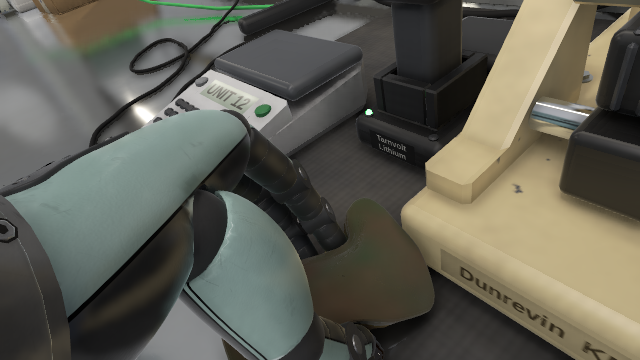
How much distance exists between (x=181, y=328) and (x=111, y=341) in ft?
0.545

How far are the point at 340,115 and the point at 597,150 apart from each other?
0.200 metres

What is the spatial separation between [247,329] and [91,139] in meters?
0.398

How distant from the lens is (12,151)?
1.460 ft

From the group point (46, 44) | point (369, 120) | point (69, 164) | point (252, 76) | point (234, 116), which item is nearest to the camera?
point (69, 164)

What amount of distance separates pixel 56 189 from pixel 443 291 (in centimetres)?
17.1

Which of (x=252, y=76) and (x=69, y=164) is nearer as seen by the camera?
(x=69, y=164)

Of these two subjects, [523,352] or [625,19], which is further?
[625,19]

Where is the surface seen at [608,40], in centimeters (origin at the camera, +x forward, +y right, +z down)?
(25.9, 19.5, -9.4)

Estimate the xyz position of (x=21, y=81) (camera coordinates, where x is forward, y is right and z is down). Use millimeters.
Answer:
(667, -518, -171)

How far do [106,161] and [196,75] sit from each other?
0.447 metres

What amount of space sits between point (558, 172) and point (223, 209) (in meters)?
0.160

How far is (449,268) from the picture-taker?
0.580 feet

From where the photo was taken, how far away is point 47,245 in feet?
0.187

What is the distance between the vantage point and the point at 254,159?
5.78 inches

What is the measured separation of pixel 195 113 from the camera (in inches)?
4.61

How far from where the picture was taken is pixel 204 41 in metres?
0.610

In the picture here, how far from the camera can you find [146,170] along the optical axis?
7.9 centimetres

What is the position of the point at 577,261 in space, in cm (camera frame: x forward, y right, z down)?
(14.4, 9.6, 3.0)

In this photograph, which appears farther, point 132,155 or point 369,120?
point 369,120

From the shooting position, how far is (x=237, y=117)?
138mm

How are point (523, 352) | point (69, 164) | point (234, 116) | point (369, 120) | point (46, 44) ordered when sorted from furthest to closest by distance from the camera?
1. point (46, 44)
2. point (369, 120)
3. point (523, 352)
4. point (234, 116)
5. point (69, 164)

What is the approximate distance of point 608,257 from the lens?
0.142 m
